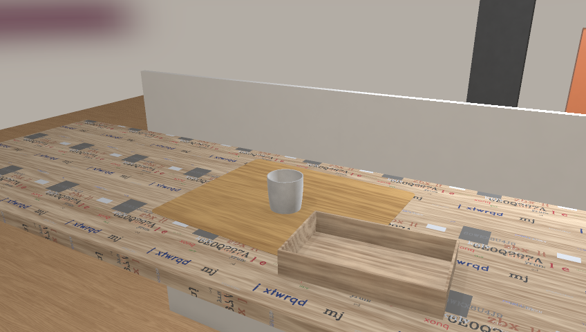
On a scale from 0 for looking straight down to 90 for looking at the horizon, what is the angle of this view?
69°.
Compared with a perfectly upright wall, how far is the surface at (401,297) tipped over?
0°.
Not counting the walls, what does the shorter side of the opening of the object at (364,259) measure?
12.9 cm.
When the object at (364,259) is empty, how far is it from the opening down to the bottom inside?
3.7 cm.
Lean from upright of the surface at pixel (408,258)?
90°.
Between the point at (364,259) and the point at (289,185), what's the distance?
19.7 cm.
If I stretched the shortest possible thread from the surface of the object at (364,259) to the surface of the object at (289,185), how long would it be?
7.5 cm.
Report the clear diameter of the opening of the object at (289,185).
6.3 cm.
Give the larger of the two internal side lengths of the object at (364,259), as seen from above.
21.9 cm.
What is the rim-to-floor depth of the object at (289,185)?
5.7 cm.
